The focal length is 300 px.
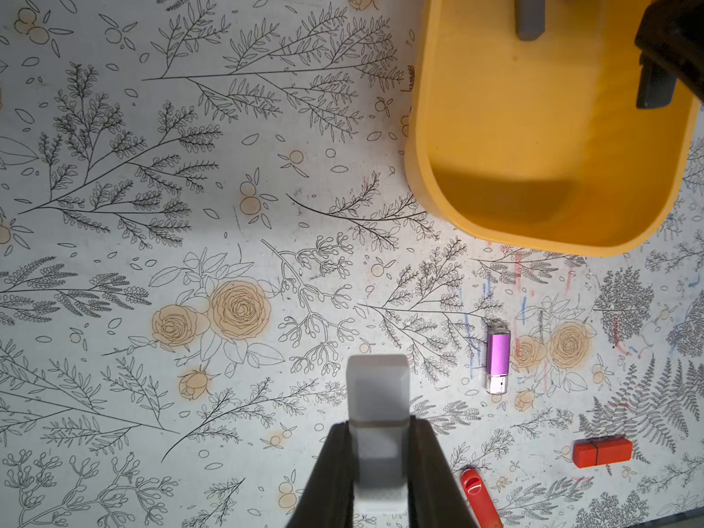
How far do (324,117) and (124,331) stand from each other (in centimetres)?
17.8

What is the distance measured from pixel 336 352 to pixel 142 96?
18.9cm

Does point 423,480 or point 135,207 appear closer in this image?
point 423,480

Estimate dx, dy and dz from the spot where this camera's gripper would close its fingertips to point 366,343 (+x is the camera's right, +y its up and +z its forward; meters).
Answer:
(0.004, -0.003, 0.119)

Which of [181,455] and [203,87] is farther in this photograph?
[181,455]

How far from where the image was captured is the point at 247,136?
0.191 metres

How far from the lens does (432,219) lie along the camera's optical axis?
209 mm

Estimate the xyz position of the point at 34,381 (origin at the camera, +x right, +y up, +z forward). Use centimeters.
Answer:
(-19.1, -6.7, 19.5)

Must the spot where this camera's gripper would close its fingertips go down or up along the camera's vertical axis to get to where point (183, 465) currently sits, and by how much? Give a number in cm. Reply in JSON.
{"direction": "down", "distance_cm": 7.7}

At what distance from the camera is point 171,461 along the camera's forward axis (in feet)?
0.687

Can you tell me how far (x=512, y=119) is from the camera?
203 millimetres

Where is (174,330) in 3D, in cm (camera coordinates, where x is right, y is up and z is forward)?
(-11.3, -4.0, 20.0)

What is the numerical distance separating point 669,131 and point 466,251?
5.32 inches

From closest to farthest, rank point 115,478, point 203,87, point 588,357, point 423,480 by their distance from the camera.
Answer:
point 423,480 < point 203,87 < point 115,478 < point 588,357

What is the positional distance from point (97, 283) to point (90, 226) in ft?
0.105

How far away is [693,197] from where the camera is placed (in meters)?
0.230

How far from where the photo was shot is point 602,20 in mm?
201

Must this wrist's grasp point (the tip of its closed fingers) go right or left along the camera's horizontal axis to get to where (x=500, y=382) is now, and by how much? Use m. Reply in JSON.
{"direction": "right", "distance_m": 0.109}

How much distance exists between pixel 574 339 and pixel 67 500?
0.377 metres

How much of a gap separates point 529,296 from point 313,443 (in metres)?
0.193

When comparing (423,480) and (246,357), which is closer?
(423,480)

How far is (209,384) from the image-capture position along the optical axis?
8.11 inches

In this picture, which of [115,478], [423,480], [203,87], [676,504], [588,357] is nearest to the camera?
[423,480]

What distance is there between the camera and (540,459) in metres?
0.243

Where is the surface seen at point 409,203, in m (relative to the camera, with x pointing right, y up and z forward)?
(0.041, 0.039, 0.206)

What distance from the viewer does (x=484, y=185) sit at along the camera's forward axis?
20.7 centimetres

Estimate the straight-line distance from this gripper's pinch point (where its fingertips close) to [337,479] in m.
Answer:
0.028
